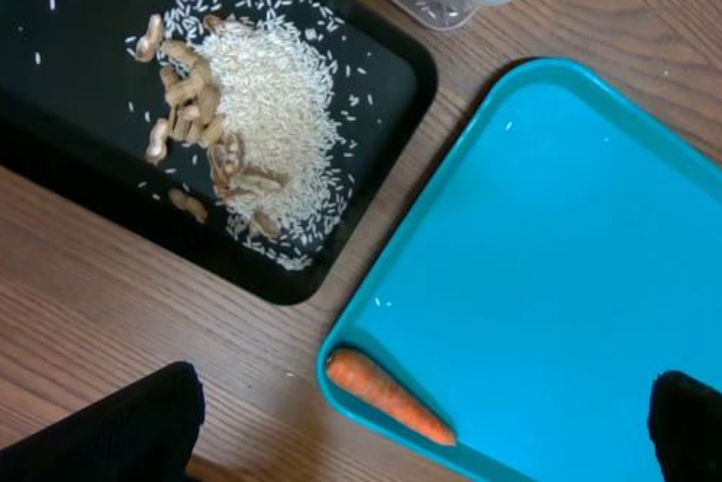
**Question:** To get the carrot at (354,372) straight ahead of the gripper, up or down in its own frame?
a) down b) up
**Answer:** a)

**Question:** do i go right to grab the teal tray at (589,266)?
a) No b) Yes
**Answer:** b)

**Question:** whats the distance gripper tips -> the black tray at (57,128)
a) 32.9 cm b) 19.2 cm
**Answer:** a)

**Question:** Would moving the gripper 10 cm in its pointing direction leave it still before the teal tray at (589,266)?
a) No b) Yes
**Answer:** b)

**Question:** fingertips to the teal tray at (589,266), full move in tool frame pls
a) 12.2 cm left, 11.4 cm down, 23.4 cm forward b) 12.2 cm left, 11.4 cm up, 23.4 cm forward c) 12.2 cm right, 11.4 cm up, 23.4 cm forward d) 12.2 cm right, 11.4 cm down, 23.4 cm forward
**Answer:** d)

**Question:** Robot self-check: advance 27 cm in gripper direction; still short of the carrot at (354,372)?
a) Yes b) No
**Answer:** b)

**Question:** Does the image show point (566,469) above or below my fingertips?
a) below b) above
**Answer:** a)

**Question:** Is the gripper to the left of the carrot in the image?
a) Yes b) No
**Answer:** b)

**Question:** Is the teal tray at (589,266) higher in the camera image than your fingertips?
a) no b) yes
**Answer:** b)

